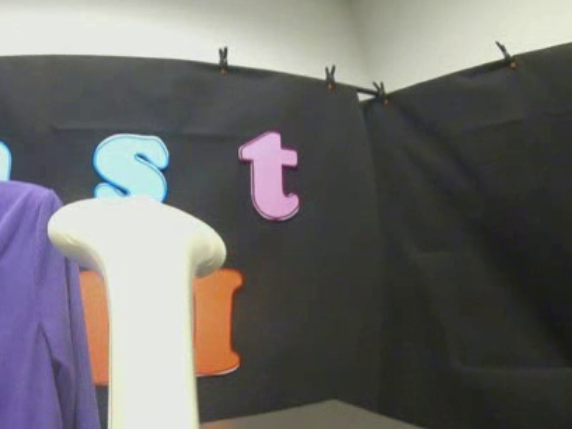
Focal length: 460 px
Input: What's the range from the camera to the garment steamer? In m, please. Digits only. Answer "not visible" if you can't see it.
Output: 0.12
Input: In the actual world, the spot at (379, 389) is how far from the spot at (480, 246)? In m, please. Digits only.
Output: 0.66
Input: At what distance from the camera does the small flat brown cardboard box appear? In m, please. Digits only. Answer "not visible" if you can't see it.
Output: not visible
